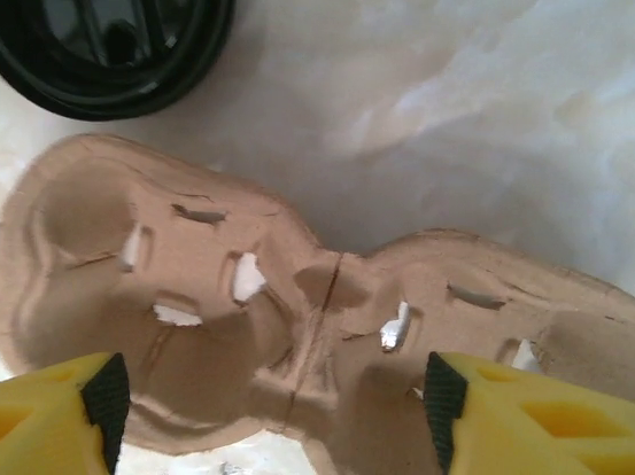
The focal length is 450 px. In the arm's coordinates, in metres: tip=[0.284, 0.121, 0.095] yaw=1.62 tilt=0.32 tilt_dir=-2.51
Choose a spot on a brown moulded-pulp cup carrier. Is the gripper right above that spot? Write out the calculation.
Brown moulded-pulp cup carrier: pixel (286, 304)
Where the gripper would land: (305, 286)
Error right in the picture: about -0.009 m
Error up in the picture: about -0.013 m
Picture right, in the arm's axes = (cos(yaw), sin(yaw)) = (cos(1.62), sin(1.62)) = (-0.049, 0.999)
Picture up, in the arm's axes = (-sin(yaw), cos(yaw)) = (-0.999, -0.049)
Move = error right * picture right + error up * picture up = -0.009 * (-0.049, 0.999) + (-0.013) * (-0.999, -0.049) = (0.013, -0.008) m
Goal = tip + move = (0.284, 0.121) + (0.013, -0.008) = (0.297, 0.113) m
Distance to move = sqrt(0.013^2 + (-0.008)^2) = 0.015 m
Lined up (within 0.02 m)? 0.015 < 0.02, so yes
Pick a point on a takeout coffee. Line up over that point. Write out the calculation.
Takeout coffee: pixel (97, 10)
Where the gripper would land: (305, 286)
Error right in the picture: about -0.074 m
Error up in the picture: about 0.090 m
Picture right, in the arm's axes = (cos(yaw), sin(yaw)) = (cos(1.62), sin(1.62)) = (-0.049, 0.999)
Picture up, in the arm's axes = (-sin(yaw), cos(yaw)) = (-0.999, -0.049)
Move = error right * picture right + error up * picture up = -0.074 * (-0.049, 0.999) + 0.090 * (-0.999, -0.049) = (-0.086, -0.078) m
Goal = tip + move = (0.284, 0.121) + (-0.086, -0.078) = (0.198, 0.043) m
Distance to move = sqrt((-0.086)^2 + (-0.078)^2) = 0.116 m
Lined up before moving (within 0.02 m)? 0.116 >= 0.02, so no
